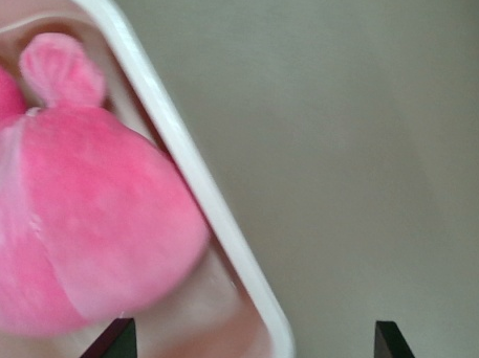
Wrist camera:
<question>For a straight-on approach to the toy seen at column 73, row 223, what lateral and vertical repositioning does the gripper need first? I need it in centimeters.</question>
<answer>12.4 cm to the left, then 2.3 cm up</answer>
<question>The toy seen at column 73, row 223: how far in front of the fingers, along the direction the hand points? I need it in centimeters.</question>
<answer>9.9 cm</answer>
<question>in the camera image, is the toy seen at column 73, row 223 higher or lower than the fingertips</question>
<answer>higher</answer>
